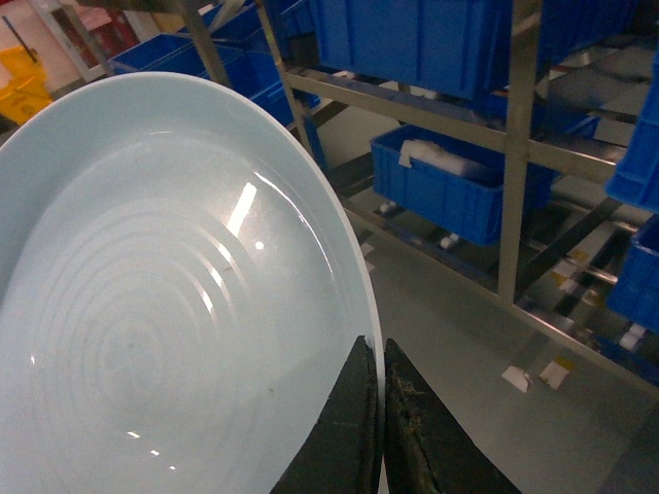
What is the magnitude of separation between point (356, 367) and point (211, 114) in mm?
85

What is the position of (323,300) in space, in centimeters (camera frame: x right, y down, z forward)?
(-0.3, 1.2, 11.1)

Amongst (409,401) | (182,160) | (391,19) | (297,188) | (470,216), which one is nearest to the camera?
(409,401)

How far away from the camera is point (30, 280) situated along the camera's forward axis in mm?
149

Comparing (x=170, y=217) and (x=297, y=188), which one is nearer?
(x=297, y=188)

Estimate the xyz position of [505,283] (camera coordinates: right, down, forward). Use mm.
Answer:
(360, 59, 874)

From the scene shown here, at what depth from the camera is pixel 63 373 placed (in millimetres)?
140

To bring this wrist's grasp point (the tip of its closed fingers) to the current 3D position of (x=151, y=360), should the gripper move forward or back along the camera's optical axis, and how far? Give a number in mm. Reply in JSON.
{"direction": "forward", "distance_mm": 27}

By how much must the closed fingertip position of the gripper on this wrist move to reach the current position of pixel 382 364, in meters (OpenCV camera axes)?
(0.001, 0.000, -0.016)

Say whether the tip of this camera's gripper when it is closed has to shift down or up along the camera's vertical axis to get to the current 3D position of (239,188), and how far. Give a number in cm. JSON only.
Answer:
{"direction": "up", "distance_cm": 4.3}

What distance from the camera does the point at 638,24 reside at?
1.00 metres

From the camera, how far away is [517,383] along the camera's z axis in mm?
1035

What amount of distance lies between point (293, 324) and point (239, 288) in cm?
2.1

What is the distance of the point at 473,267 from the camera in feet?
3.24

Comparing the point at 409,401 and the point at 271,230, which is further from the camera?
the point at 271,230

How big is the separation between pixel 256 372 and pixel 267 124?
0.224 ft

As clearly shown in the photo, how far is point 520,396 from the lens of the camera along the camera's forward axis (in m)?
1.01

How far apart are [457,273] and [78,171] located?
926 millimetres

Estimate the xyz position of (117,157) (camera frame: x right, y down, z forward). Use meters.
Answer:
(-0.075, -0.034, 0.142)

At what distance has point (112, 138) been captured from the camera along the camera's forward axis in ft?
0.46

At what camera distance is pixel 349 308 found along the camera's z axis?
0.335 ft

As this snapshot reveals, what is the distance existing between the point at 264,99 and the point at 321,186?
4.440 ft

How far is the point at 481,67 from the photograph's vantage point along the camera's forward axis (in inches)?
26.40

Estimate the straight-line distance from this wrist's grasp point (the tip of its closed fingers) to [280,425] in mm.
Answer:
34

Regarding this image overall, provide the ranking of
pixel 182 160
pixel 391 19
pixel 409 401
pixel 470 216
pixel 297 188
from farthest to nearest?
pixel 470 216 → pixel 391 19 → pixel 182 160 → pixel 297 188 → pixel 409 401

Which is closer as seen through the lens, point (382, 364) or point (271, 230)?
point (382, 364)

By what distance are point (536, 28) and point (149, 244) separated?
0.54 meters
